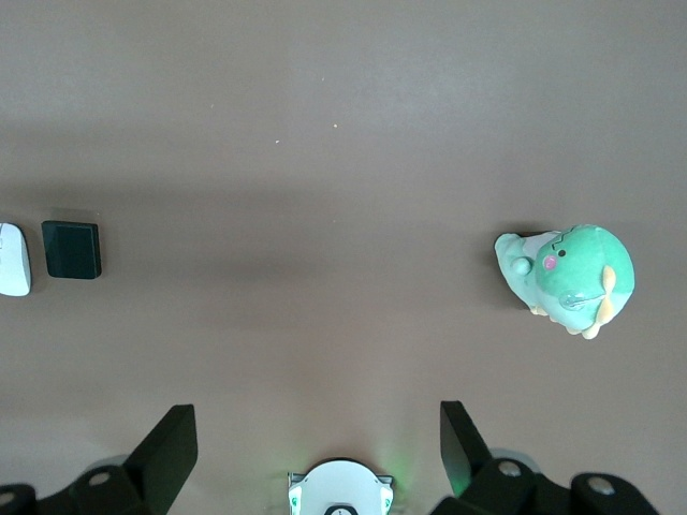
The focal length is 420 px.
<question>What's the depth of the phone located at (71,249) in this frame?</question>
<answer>24 in</answer>
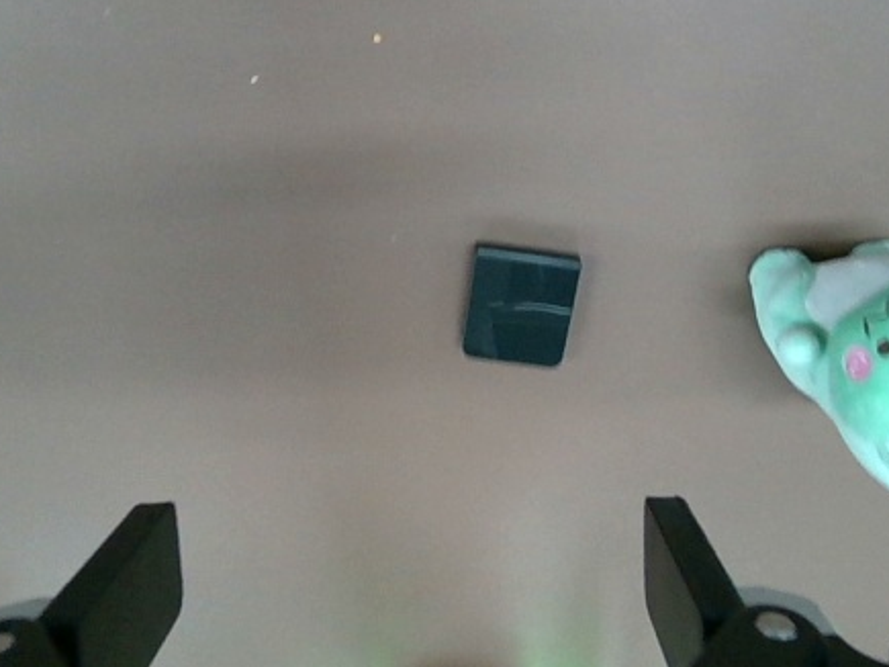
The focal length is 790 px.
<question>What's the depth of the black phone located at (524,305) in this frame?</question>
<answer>21 in</answer>
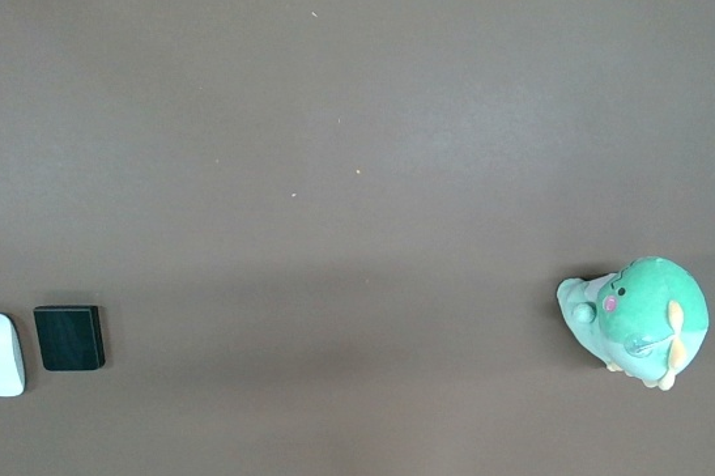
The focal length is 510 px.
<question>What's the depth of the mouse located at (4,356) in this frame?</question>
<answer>25 in</answer>
